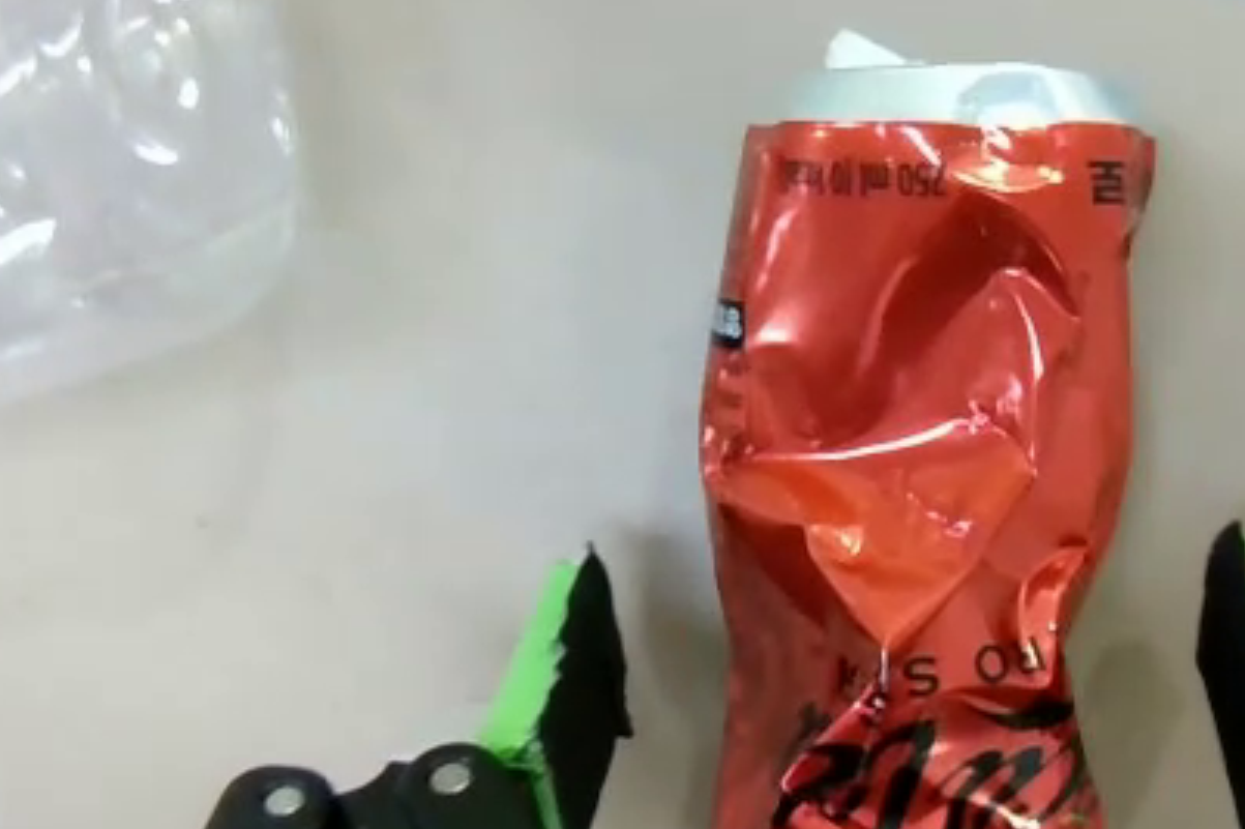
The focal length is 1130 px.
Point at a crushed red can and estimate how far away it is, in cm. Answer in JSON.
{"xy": [917, 448], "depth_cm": 11.9}
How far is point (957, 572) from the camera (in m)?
0.116
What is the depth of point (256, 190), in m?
0.184
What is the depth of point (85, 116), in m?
0.194
